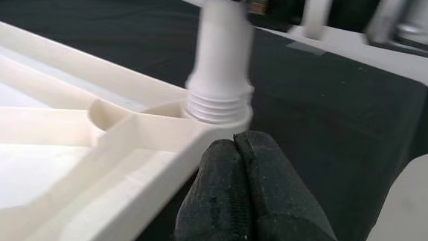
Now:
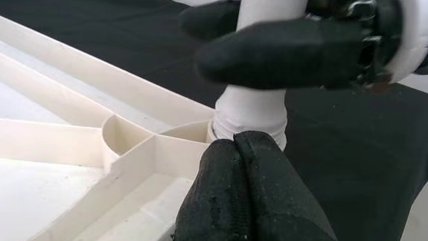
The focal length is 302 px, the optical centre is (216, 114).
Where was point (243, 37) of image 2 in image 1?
moved
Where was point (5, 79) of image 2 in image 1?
[5, 75]
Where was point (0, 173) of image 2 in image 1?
[2, 159]
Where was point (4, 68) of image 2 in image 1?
[4, 64]
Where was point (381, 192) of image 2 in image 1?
[362, 172]
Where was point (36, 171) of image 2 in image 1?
[34, 157]
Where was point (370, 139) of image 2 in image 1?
[355, 124]
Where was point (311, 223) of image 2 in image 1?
on the gripper
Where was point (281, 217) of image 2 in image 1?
on the gripper
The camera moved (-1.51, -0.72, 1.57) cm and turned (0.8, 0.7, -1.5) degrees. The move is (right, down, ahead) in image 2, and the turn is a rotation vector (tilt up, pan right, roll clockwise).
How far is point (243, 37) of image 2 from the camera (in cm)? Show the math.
Same point in image 1: it moved, so can't triangulate
Depth by eye ≈ 11.7 cm
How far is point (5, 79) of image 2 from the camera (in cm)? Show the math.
Same point in image 1: (5, 75)
Lens distortion: small
Corrected for the turn = (5, 75) rotated by (-0.8, -0.7, 1.5) degrees = (1, 73)
Parallax in y = 73 - 79 = -6 px, too small to triangulate
Depth by eye ≈ 26.2 cm
